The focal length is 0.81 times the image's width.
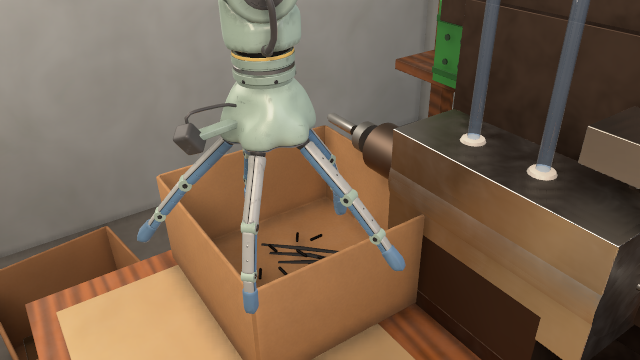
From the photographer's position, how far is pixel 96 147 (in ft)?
7.922

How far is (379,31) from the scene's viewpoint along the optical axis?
307.0 centimetres

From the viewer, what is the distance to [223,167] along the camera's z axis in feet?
3.895

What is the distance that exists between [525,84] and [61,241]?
7.445ft

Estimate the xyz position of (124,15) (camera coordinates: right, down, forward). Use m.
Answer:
(-0.841, -0.708, 2.243)

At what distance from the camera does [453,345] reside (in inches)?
38.57

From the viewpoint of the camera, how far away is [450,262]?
939 mm

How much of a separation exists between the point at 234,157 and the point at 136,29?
1.402 metres

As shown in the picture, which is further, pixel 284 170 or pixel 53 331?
pixel 284 170

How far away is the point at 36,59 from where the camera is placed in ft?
6.972

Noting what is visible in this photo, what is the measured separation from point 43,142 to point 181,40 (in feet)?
2.487

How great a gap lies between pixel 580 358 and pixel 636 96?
0.395 metres

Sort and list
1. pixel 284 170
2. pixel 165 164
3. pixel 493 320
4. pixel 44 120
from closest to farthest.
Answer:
pixel 493 320 → pixel 284 170 → pixel 44 120 → pixel 165 164

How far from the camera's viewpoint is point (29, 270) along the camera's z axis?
1.829 meters

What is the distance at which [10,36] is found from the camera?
2041mm

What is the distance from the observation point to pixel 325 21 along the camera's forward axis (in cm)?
283.0

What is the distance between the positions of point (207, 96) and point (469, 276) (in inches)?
78.45

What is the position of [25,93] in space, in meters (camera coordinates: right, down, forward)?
(-1.217, -0.357, 2.155)

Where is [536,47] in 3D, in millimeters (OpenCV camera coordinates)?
(369, -226, 889)

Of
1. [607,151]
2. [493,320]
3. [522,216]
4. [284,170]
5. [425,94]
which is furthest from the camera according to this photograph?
[425,94]

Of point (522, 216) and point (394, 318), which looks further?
point (394, 318)

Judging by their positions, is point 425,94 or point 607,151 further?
point 425,94

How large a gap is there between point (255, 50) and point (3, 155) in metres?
2.176
